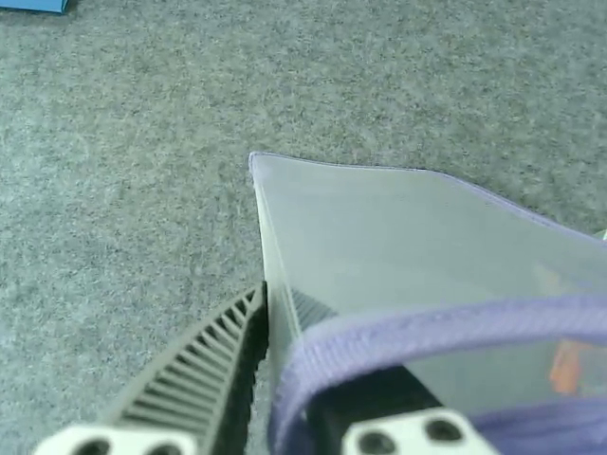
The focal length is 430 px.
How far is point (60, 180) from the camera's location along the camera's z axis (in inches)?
11.63

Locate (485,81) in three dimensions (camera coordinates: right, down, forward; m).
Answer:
(0.133, -0.106, 0.311)

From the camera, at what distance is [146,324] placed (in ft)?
0.869

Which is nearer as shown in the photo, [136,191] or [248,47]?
[136,191]

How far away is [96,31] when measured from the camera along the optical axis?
0.334 metres

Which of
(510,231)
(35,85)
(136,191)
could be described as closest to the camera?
(510,231)

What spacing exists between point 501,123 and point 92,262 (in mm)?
291

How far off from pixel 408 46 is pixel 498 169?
0.114 meters

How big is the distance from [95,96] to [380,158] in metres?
0.213

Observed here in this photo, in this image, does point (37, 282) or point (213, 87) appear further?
point (213, 87)

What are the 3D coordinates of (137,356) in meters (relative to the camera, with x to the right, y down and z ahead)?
(-0.099, 0.078, 0.259)

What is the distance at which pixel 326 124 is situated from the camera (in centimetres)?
30.4

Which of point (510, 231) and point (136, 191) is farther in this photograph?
point (136, 191)

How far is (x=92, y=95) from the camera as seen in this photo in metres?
0.316

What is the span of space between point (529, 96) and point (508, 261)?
14.1 centimetres

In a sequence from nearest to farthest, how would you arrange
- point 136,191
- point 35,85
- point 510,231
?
point 510,231 → point 136,191 → point 35,85

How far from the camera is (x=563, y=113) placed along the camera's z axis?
30.2 cm

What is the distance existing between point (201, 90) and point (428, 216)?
18.6 cm

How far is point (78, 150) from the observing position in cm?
30.2

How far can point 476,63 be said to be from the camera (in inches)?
12.44

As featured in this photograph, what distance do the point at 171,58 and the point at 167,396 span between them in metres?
0.297

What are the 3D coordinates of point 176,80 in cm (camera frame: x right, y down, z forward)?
(-9.2, -11.0, 31.8)

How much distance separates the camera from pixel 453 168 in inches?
11.47
